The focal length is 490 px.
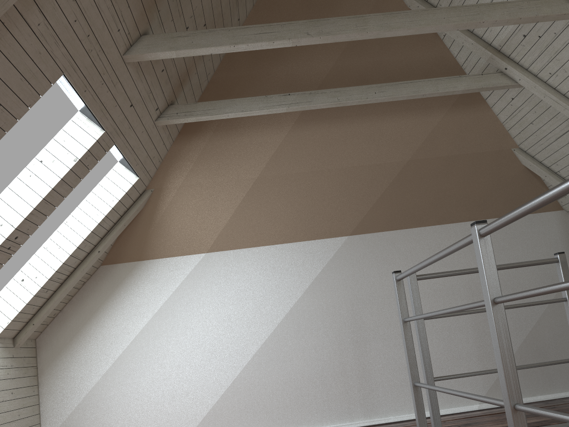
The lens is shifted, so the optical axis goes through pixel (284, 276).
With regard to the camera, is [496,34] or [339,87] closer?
[496,34]

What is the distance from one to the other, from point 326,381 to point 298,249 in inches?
36.5

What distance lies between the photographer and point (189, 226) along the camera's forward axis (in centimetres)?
329

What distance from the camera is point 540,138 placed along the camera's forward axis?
10.1ft

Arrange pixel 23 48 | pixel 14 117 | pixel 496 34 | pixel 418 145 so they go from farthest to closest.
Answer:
pixel 418 145
pixel 496 34
pixel 14 117
pixel 23 48

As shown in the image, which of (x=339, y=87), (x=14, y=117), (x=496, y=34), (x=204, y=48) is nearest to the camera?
(x=14, y=117)

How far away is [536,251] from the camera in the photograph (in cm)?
349

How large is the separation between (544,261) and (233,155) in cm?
189

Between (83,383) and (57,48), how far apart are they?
2.20 metres

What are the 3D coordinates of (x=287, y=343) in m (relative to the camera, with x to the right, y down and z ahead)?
(0.02, 0.45, 3.32)

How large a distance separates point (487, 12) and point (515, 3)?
0.14 metres

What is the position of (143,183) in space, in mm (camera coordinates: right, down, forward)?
(-883, -582, 3051)

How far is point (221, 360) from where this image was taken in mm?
3292

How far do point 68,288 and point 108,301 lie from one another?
327mm

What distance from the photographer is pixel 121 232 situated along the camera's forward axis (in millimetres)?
3258

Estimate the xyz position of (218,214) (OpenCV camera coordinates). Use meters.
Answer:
(-0.44, -0.42, 3.27)

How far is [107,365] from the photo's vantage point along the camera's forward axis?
3257mm

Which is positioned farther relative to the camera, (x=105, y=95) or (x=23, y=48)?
(x=105, y=95)

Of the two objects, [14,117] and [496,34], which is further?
[496,34]

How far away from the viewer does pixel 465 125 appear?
317 centimetres

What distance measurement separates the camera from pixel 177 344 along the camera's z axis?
10.8ft

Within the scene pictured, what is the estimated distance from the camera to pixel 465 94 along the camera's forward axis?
3.08 metres

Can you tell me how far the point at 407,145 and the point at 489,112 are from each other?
1.83 feet
